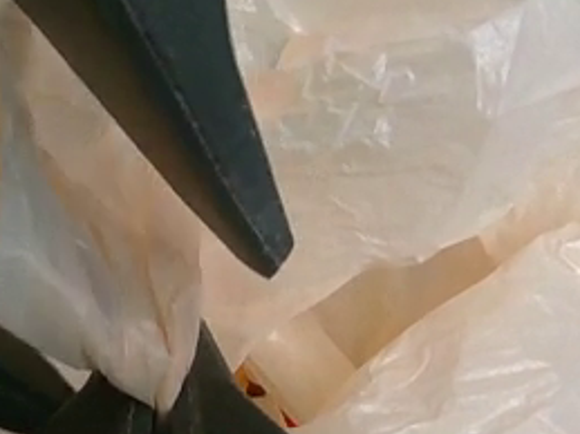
farther-by the spot at (220,321) vs the spot at (66,159) (cm): 2.3
the spot at (540,408)–the spot at (61,289) distance (cm): 8.6
Distance (the spot at (303,249), the spot at (155,211)) (cm): 2.6
